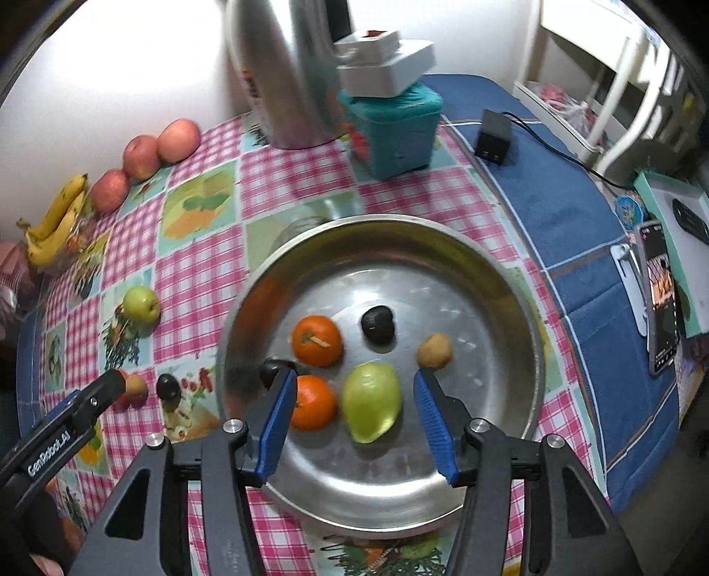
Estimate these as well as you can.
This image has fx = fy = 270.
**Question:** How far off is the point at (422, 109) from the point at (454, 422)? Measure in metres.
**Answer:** 0.224 metres

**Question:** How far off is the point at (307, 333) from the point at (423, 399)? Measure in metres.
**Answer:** 0.098 metres

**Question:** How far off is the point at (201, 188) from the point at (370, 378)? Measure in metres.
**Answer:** 0.299 metres

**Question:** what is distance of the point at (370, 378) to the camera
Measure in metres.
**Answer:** 0.160 metres

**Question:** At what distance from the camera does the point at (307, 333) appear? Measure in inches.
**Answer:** 6.9 inches

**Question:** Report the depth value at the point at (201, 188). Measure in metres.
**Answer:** 0.278 metres

